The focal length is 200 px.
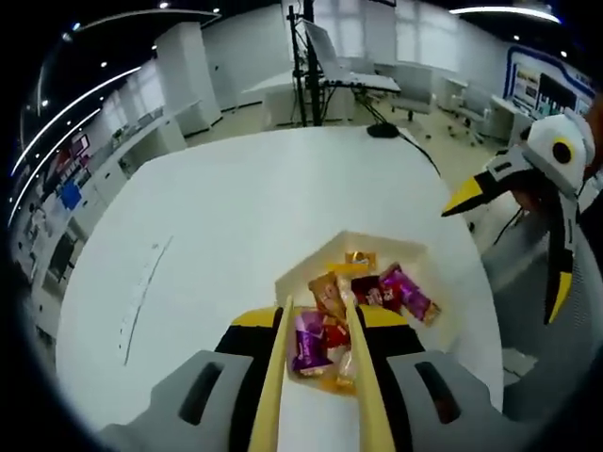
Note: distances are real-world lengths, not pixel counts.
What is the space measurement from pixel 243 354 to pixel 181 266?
11.90 inches

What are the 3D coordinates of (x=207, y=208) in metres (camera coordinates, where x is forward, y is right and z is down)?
(0.377, -0.229, -0.031)

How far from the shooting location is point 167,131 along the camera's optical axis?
1.936 metres

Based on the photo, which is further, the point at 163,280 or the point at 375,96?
the point at 375,96

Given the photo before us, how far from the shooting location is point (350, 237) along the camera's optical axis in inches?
10.31

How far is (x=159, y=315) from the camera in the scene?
220 mm

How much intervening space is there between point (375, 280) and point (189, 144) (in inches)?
150.15

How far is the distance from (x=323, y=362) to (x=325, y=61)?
0.775 m

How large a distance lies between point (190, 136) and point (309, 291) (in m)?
4.355

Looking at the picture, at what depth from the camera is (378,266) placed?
9.86 inches

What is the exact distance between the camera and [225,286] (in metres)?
0.256

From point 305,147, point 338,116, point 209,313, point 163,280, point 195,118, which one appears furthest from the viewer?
point 195,118

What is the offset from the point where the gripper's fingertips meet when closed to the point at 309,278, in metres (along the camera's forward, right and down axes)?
(0.120, -0.005, 0.019)

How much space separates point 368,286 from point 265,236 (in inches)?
7.14

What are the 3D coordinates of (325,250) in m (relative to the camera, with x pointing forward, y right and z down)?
(0.251, 0.012, 0.035)

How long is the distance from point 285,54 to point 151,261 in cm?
436.0

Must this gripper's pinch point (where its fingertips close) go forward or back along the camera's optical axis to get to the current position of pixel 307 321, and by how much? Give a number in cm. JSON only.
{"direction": "forward", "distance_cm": 7.3}

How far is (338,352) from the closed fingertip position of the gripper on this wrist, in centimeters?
10.1

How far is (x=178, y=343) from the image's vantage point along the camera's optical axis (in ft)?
0.635

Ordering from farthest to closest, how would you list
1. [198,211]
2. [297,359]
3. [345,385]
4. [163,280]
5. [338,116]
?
1. [338,116]
2. [198,211]
3. [163,280]
4. [297,359]
5. [345,385]

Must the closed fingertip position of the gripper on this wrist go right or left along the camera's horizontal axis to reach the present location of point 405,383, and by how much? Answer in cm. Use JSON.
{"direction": "right", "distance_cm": 3.1}

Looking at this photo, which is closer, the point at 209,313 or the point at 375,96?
the point at 209,313

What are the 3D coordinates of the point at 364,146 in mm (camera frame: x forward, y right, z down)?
(479, 125, -199)

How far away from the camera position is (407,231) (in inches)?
11.41

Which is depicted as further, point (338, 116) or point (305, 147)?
point (338, 116)

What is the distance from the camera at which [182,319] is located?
0.219 m

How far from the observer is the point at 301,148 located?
19.60 inches
